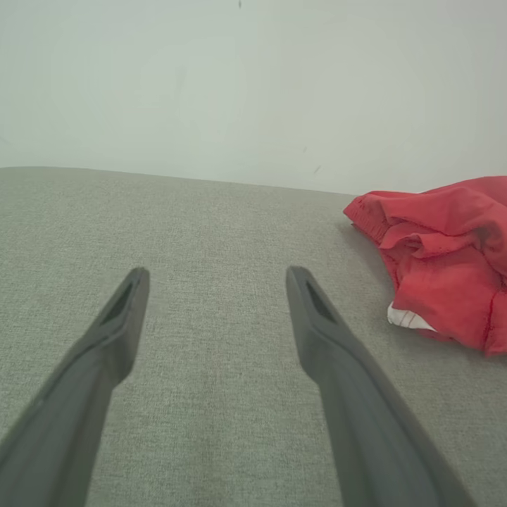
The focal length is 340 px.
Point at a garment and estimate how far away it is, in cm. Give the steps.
Position in the image: (466, 274)
Endpoints: (431, 190), (500, 354)
Apparent size = sqrt((500 - 431)^2 + (354 - 190)^2) = 178 px
Physical size: about 13.8 cm
Depth = focal length * physical size / apparent size = 340 * 13.8 / 178 = 26.4 cm
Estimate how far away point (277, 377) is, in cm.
22.8
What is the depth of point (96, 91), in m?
0.566
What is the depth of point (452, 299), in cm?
23.7
